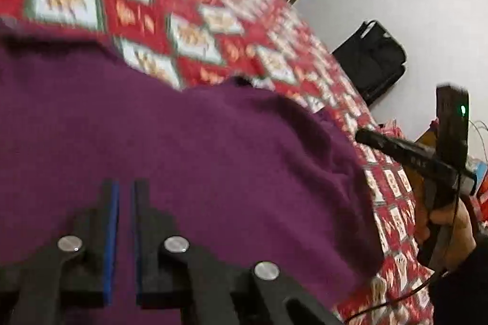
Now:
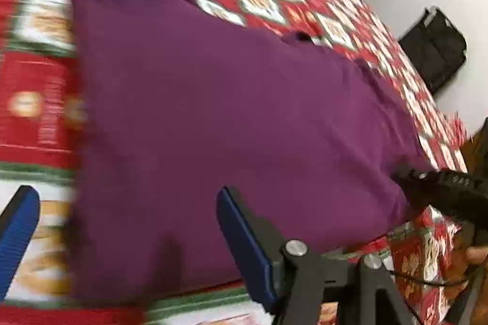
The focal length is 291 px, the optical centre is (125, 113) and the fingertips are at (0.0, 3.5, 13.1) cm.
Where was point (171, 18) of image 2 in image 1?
[83, 86]
